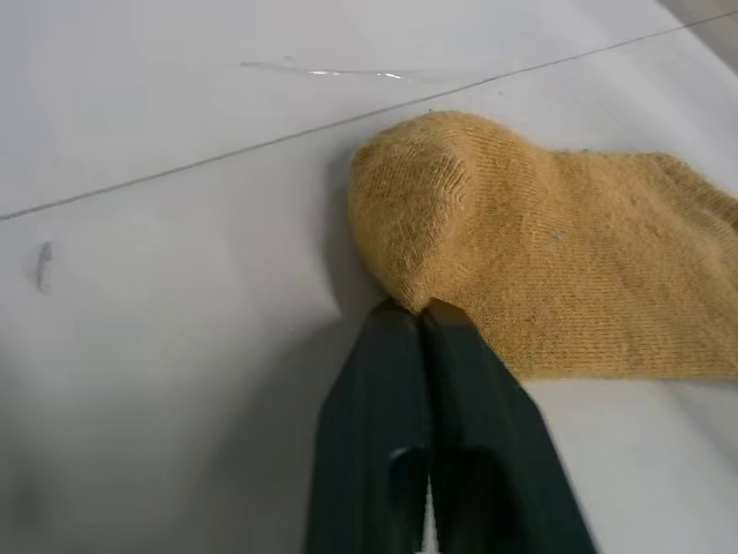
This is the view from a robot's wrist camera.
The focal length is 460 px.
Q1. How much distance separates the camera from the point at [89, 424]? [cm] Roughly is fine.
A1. About 8 centimeters.

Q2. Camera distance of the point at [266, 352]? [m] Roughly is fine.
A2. About 0.09 meters.

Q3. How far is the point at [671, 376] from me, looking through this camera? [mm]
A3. About 119 millimeters.

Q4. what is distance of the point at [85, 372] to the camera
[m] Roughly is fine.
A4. About 0.08 meters.

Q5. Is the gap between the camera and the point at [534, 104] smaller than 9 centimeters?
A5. No.

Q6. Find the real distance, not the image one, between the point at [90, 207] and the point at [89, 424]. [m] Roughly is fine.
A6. About 0.05 meters.

